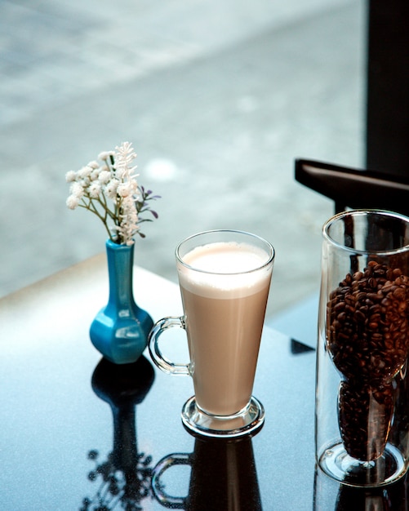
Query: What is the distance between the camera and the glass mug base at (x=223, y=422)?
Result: That's 91.1 centimetres.
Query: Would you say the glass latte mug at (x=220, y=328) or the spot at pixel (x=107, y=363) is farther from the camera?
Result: The spot at pixel (x=107, y=363), it's more distant.
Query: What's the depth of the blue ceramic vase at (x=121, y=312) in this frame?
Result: Roughly 98.9 centimetres from the viewpoint.
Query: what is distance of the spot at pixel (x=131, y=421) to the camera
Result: It's 92.4 centimetres away.
